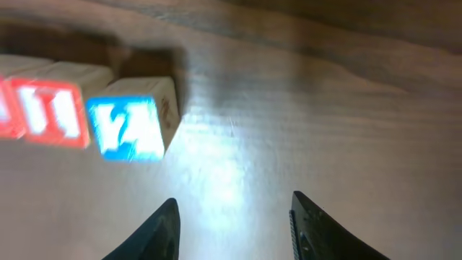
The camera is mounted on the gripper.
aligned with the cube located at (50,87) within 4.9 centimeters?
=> Nope
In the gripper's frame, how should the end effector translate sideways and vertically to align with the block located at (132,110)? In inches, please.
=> Left: 1.6 inches and up: 1.5 inches
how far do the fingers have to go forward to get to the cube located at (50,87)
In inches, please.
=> 0.8 inches
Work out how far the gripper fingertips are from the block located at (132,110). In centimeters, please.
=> 5.8 centimeters
